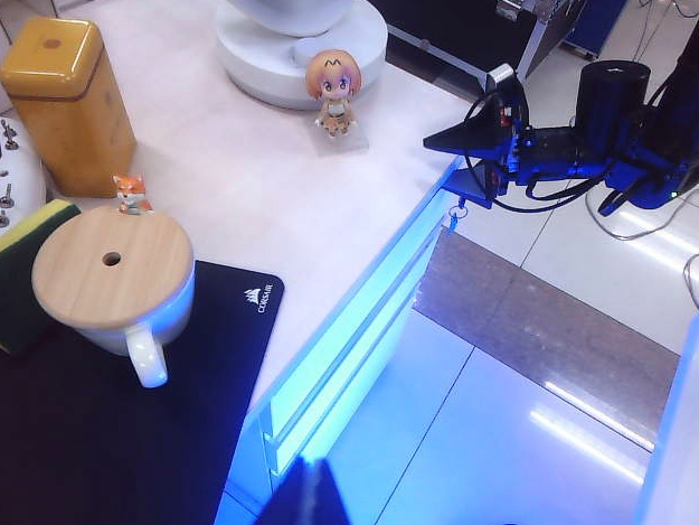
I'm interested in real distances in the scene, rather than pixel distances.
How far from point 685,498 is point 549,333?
0.959 meters

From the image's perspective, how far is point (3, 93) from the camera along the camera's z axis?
0.535 m

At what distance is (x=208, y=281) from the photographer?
45.2 centimetres

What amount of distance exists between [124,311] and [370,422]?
2.879 feet

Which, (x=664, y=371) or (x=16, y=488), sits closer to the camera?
(x=16, y=488)

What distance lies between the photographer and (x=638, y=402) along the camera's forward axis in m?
1.215

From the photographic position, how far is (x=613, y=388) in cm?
122.9

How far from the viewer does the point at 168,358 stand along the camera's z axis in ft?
1.336

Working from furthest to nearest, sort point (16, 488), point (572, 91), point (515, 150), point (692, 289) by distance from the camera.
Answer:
point (572, 91)
point (692, 289)
point (515, 150)
point (16, 488)

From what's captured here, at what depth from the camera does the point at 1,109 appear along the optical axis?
1.777ft

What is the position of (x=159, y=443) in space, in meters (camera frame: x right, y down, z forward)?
(-0.137, 0.131, 0.371)

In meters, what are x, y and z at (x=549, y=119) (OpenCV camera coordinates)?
(0.715, -0.511, 1.806)

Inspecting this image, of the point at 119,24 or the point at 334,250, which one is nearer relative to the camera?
the point at 334,250

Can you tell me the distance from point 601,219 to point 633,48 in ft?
3.435

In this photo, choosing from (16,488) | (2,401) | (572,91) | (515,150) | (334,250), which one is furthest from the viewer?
(572,91)

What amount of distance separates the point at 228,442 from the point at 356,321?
0.863 ft

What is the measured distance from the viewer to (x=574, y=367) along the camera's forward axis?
1.253 m

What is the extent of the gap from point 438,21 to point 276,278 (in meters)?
1.538

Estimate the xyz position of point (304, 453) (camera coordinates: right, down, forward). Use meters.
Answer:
(-0.071, 0.304, 0.809)

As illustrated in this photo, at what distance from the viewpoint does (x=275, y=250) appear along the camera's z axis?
1.583 ft

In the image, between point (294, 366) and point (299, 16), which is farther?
point (299, 16)

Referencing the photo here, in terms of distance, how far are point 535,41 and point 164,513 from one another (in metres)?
1.621

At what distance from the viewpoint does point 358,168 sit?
55.3 centimetres
